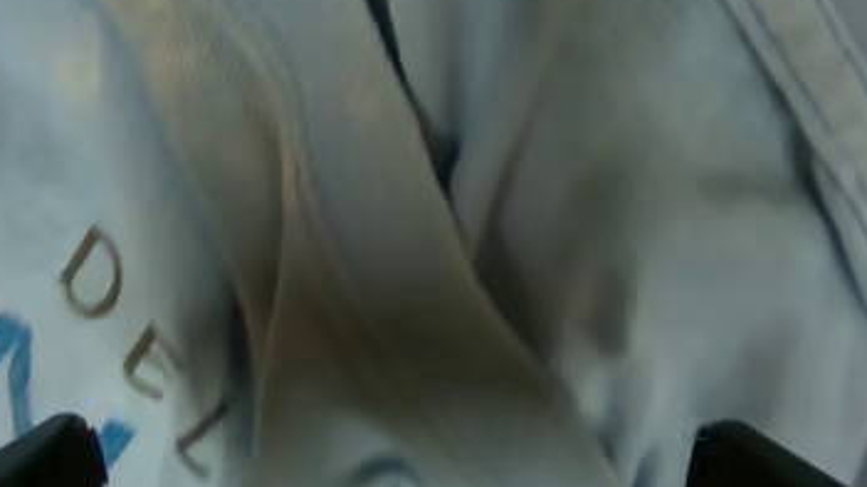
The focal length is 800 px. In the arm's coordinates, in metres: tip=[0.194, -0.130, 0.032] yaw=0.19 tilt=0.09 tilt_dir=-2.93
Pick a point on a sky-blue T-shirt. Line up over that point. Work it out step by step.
Sky-blue T-shirt: at (426, 171)
Where the gripper would land: (410, 311)
Offset right in the image ≈ 0.001 m
Offset up in the image ≈ 0.022 m
Image right, in the arm's axes = (cos(yaw), sin(yaw)) = (cos(0.19), sin(0.19)) = (0.982, 0.189)
Image up, in the arm's axes = (-sin(yaw), cos(yaw)) = (-0.189, 0.982)
Move = offset right × image right + offset up × image up = 0.001 × (0.982, 0.189) + 0.022 × (-0.189, 0.982) = (-0.003, 0.022) m
Target = tip + move = (0.194, -0.130) + (-0.003, 0.022) = (0.191, -0.108) m
Length of the move = √((-0.003)² + 0.022²) = 0.022 m
Lined up before moving (within 0.02 m)? 0.022 ≥ 0.02, so no
